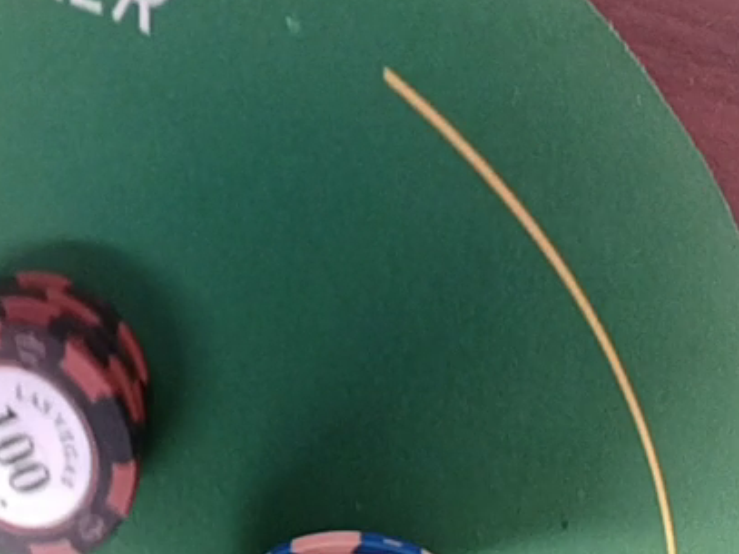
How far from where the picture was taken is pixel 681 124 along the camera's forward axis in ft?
0.352

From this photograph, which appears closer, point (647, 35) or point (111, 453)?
point (111, 453)

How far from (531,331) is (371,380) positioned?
2.9 centimetres

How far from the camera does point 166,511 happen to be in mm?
97

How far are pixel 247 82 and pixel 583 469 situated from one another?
91mm

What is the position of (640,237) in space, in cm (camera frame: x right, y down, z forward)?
(5.0, -0.8, 10.6)

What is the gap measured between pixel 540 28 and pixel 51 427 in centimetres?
10.3

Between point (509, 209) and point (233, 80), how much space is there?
0.165 feet

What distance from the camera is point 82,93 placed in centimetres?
9.0

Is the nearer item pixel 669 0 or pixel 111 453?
pixel 111 453

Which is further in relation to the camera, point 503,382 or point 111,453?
point 503,382

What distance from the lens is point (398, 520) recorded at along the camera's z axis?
0.103 m

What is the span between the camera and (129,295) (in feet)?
0.308

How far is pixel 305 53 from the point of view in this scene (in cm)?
9.5

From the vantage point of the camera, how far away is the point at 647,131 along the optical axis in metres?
0.105

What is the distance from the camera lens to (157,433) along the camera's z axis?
96 millimetres

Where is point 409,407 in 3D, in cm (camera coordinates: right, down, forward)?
(0.7, 2.2, 10.2)

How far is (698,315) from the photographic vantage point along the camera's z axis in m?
0.110

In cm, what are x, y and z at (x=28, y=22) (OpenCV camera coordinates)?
(-5.8, -4.4, 8.8)

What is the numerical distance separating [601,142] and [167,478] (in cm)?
9.6
